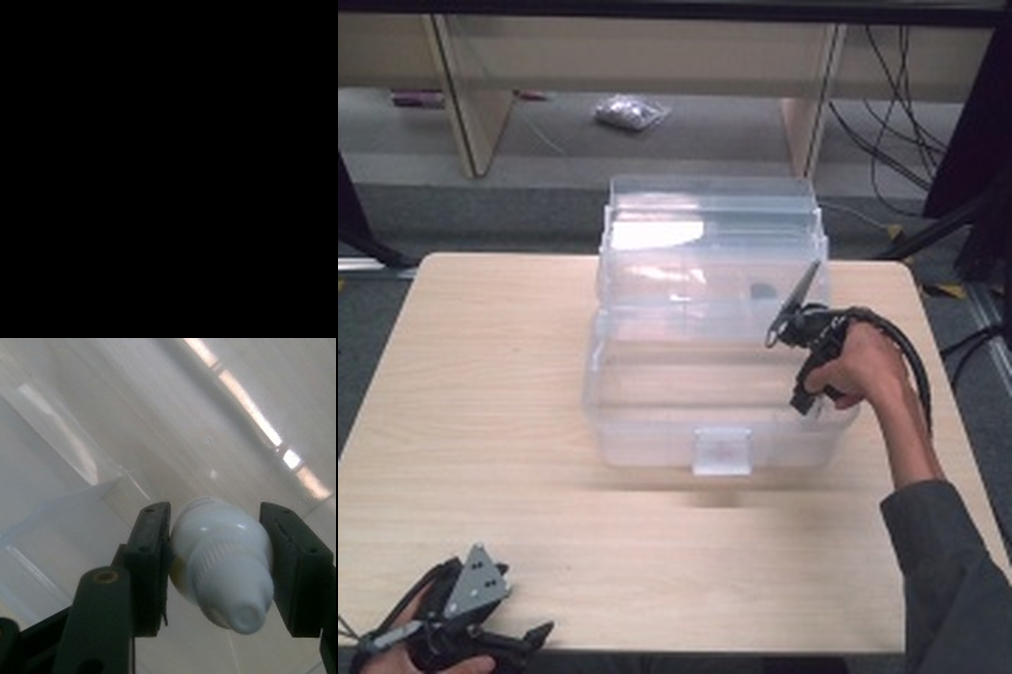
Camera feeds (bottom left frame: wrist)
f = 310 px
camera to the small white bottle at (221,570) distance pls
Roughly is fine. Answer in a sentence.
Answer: The z-distance from the camera to the small white bottle at (221,570) is 7cm.
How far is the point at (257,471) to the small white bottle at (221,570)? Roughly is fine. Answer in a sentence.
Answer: distance from the point at (257,471) to the small white bottle at (221,570) is roughly 12cm
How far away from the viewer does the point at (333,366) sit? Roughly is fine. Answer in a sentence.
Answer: Along the camera's viewing axis, the point at (333,366) is 17cm out.
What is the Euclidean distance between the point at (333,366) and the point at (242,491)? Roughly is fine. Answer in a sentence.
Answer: The point at (333,366) and the point at (242,491) sit about 9cm from each other.
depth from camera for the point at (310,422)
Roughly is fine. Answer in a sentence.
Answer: The z-distance from the camera to the point at (310,422) is 17cm.
